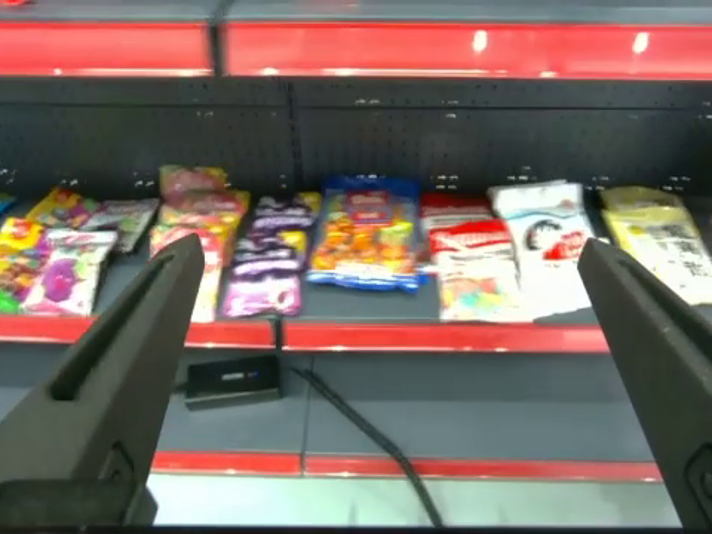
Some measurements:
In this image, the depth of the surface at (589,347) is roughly 0.697 m.
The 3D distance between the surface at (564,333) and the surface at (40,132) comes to 0.897 m.
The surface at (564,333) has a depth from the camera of 0.690 m.
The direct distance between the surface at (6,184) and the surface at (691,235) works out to 1.191 m.
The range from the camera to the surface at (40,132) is 0.819 m.
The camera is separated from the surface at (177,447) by 0.968 m.
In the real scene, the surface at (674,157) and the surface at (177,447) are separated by 1.065 m, point to point.
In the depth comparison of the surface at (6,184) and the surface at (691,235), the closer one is the surface at (691,235).
